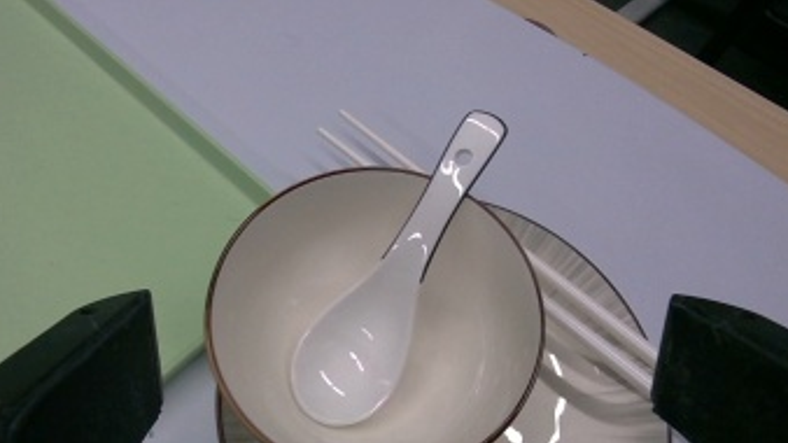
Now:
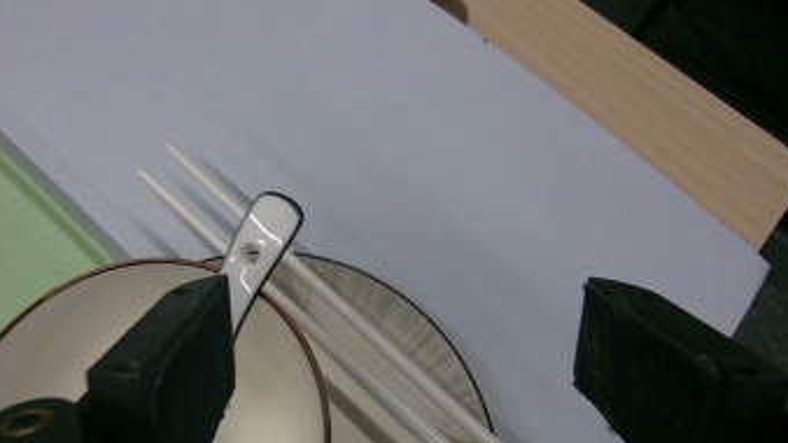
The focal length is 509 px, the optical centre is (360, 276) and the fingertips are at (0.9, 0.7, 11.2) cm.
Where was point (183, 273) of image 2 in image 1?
[394, 180]
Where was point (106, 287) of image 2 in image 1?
[329, 191]
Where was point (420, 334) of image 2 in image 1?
[573, 265]
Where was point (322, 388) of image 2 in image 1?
[536, 278]
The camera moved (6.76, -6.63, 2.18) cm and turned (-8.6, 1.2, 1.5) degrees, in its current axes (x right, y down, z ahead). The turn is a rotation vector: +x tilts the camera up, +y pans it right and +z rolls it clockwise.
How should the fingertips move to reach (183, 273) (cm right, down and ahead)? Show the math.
Match in image 1: (394, 180)
Lens distortion: small
Corrected for the turn = (394, 180) rotated by (8.6, -1.2, -1.5) degrees = (381, 97)
Shift in x = 381 − 183 = 198 px
Pixels from centre = 381 − 360 = 21 px
Depth = (focal length × move right − pixels from centre × move ahead) / shift = (509 × 6.76 − 21 × 2.18) / 198 = (3440.84 − 45.78) / 198 = 3395.06 / 198 = 17.1 cm
Right of the camera = (x − centre x) × depth / focal length = (183 − 360) × 17.1 / 509 = -5.9 cm
Down from the camera = (y − centre y) × depth / focal length = (273 − 276) × 17.1 / 509 = -0.1 cm
Offset = (right, down, depth) − fingertips = (-5.9, -0.1, 17.1) − (0.9, 0.7, 11.2) = (-6.8, -0.8, 5.9) cm
Would the fingertips close on that exact spot? no
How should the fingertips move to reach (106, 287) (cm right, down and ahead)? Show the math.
Match in image 1: (329, 191)
Lens distortion: small
Corrected for the turn = (329, 191) rotated by (8.6, -1.2, -1.5) degrees = (314, 111)
Shift in x = 314 − 106 = 208 px
Pixels from centre = 314 − 360 = -46 px
Depth = (focal length × move right − pixels from centre × move ahead) / shift = (509 × 6.76 − (-46) × 2.18) / 208 = (3440.84 − (-100.28)) / 208 = 3541.12 / 208 = 17.0 cm
Right of the camera = (x − centre x) × depth / focal length = (106 − 360) × 17.0 / 509 = -8.5 cm
Down from the camera = (y − centre y) × depth / focal length = (287 − 276) × 17.0 / 509 = 0.4 cm
Offset = (right, down, depth) − fingertips = (-8.5, 0.4, 17.0) − (0.9, 0.7, 11.2) = (-9.4, -0.3, 5.8) cm
Would the fingertips close on that exact spot? no
